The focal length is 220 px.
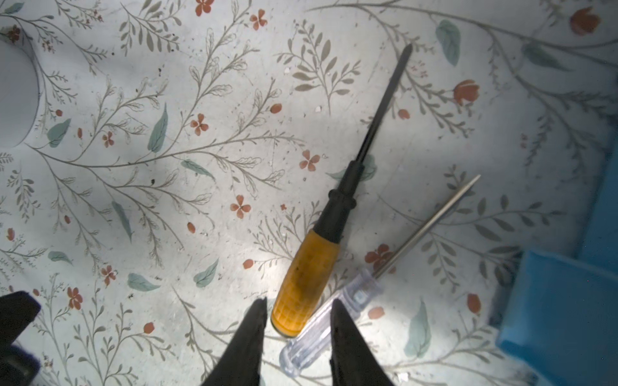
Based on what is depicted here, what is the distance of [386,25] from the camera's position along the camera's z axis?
0.121 metres

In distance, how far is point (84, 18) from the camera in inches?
7.12

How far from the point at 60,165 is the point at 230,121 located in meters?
0.171

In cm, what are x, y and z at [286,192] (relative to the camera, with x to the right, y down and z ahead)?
(-0.7, 0.2, 13.8)

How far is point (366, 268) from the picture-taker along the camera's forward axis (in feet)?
0.409

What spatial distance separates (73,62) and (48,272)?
17.7cm

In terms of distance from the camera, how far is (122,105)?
0.563 feet

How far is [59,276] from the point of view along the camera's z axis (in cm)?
19.3

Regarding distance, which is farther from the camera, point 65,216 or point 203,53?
point 65,216

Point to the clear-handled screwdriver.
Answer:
(354, 293)

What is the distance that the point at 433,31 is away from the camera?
11.5 cm

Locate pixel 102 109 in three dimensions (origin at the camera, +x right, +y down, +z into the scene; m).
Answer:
(-0.160, -0.061, 0.177)

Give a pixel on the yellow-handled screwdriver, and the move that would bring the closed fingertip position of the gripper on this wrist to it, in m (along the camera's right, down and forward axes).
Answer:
[307,273], offset (0.006, -0.009, 0.018)

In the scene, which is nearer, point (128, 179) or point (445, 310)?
point (445, 310)

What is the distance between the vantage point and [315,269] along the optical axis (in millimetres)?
112

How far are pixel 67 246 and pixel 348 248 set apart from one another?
0.790 feet

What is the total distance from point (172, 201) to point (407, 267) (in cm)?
16.2

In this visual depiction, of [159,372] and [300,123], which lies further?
[159,372]

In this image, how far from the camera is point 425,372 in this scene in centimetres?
11.8
